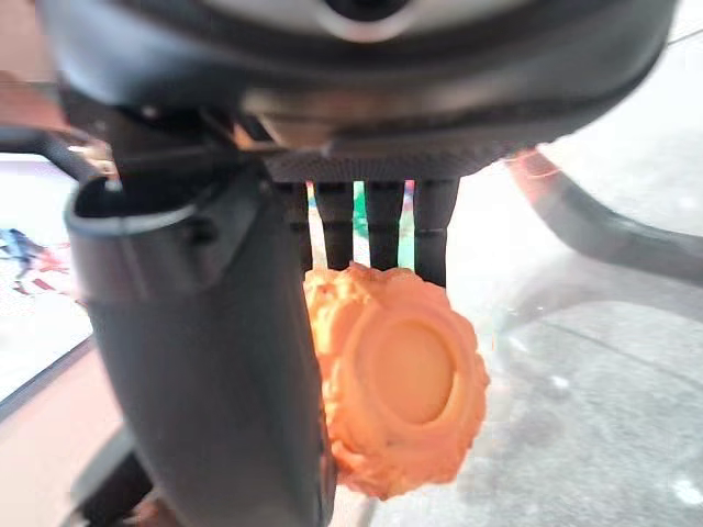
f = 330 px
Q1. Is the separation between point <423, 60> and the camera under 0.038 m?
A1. No

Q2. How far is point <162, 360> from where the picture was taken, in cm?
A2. 11 cm.

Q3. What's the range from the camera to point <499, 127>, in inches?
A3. 3 in.

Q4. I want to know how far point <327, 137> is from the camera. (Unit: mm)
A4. It's about 76 mm away.

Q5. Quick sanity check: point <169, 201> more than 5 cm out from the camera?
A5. Yes

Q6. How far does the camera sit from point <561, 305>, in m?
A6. 0.63 m from the camera.

